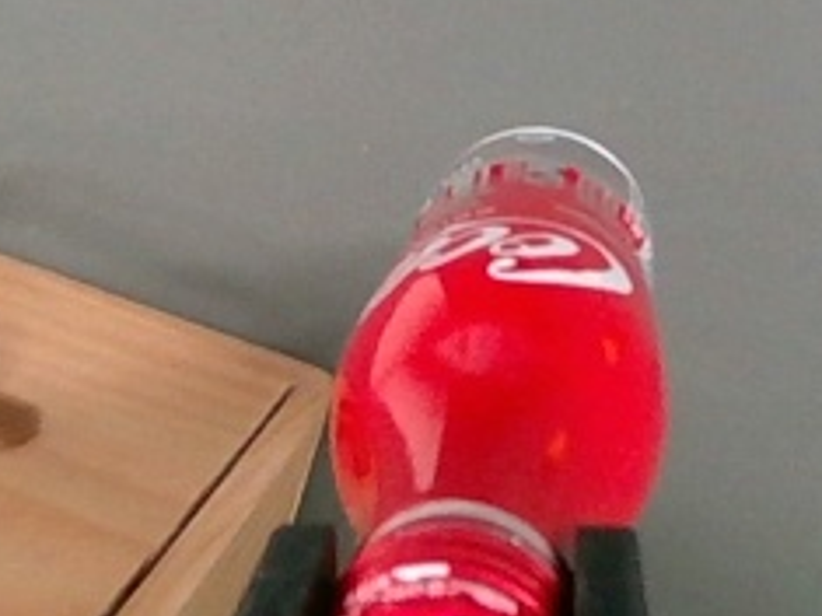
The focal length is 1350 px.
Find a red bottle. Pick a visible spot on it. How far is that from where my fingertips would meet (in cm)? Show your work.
Where the fingertips would meet: pixel (435, 605), depth: about 15.5 cm
Red bottle: pixel (498, 400), depth: about 18.9 cm
Ahead = object depth - fingertip depth = 18.9 - 15.5 = 3.4 cm
Right of the fingertips: about 0.7 cm
Down from the fingertips: about -1.7 cm
Total distance = sqrt(ahead^2 + right^2 + down^2) = sqrt(3.4^2 + 0.7^2 + (-1.7)^2) = 3.9 cm
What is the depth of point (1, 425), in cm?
43.8
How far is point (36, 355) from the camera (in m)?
0.490
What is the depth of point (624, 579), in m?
0.134
